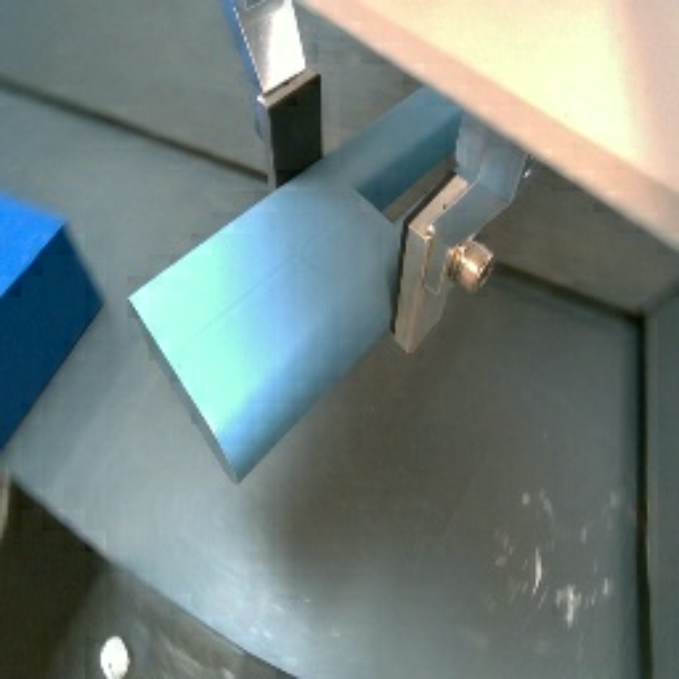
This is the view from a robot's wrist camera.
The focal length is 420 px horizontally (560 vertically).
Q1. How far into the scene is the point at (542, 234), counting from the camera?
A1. 25.1cm

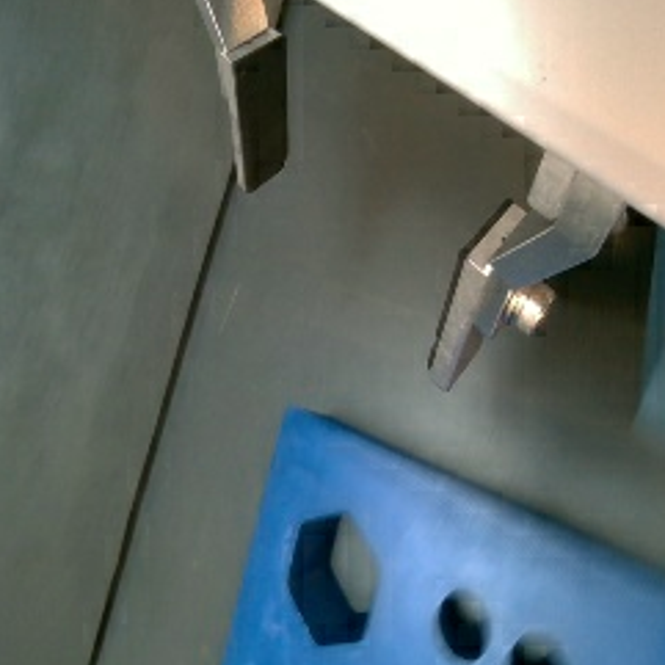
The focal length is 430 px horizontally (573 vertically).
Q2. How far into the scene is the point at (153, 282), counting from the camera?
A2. 28.8cm

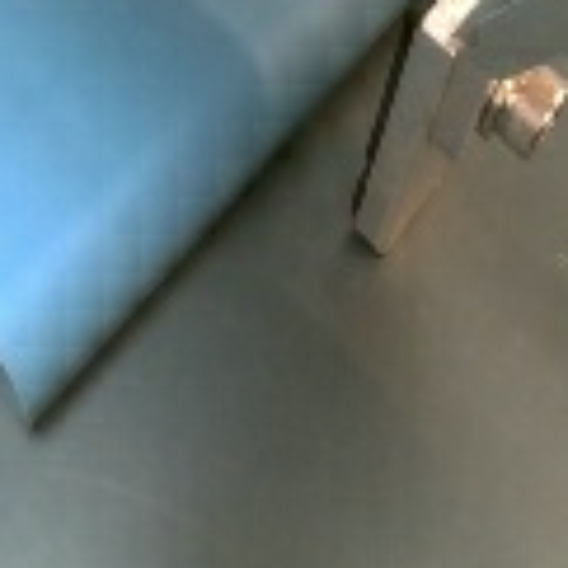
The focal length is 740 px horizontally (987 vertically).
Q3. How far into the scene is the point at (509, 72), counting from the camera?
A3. 10.8cm

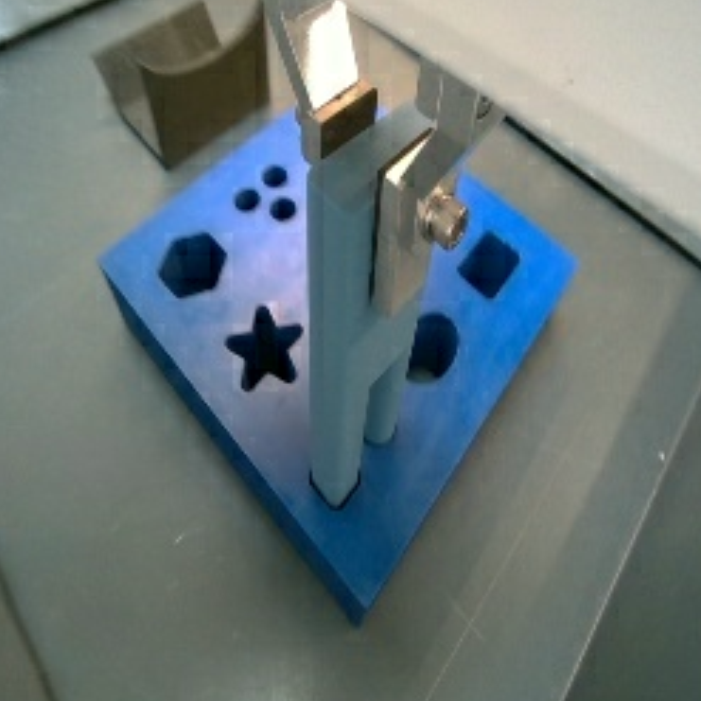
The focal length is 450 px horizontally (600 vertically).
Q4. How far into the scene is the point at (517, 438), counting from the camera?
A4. 30.4cm

